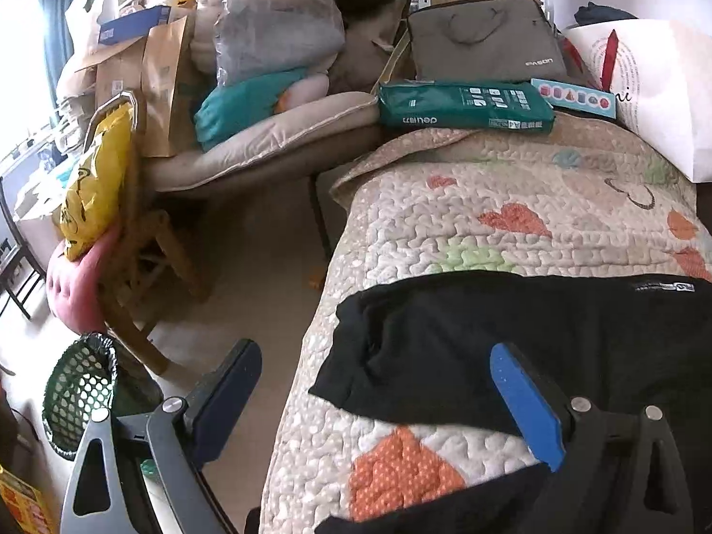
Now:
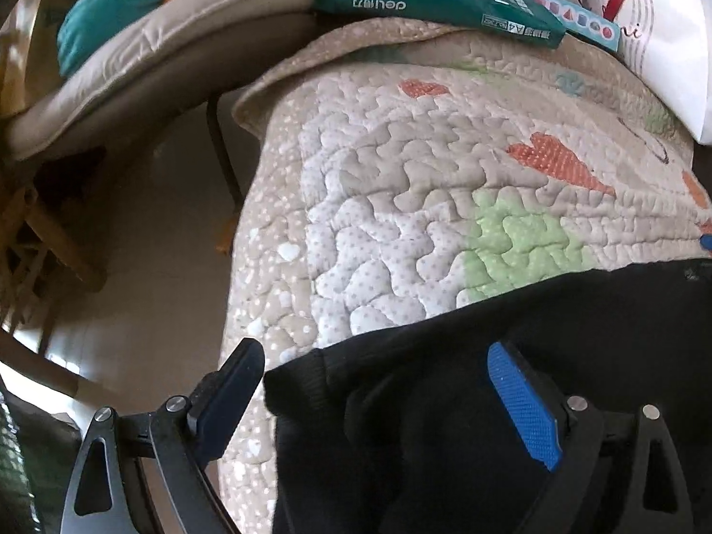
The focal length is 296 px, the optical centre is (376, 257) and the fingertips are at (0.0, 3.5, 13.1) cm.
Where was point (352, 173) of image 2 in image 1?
[390, 230]
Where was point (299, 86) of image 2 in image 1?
[371, 179]
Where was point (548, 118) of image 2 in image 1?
[524, 192]
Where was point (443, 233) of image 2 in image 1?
[427, 257]
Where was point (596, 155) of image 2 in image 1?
[558, 212]
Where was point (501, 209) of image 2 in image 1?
[461, 247]
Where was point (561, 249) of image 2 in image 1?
[495, 266]
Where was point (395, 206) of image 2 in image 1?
[408, 245]
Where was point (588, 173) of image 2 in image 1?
[542, 226]
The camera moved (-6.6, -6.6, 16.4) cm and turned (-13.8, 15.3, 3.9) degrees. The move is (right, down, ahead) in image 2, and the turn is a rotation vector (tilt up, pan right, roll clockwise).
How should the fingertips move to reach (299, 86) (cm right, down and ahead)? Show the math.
Same point in image 1: (371, 179)
Lens distortion: too large to triangulate
Depth by eye: about 23.5 cm
Right of the camera: about -7.2 cm
Down from the camera: about -16.0 cm
Offset = (right, down, depth) - fingertips = (-7.2, -16.0, 23.5) - (0.0, 3.5, 13.1) = (-7.2, -19.5, 10.4) cm
Is that point where the fingertips would close? no
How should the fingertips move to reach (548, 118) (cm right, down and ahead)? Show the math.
Same point in image 1: (524, 192)
Lens distortion: too large to triangulate
Depth by eye: about 23.2 cm
Right of the camera: about 17.0 cm
Down from the camera: about -13.8 cm
Offset = (right, down, depth) - fingertips = (17.0, -13.8, 23.2) - (0.0, 3.5, 13.1) = (17.0, -17.3, 10.1) cm
Is that point where the fingertips would close? no
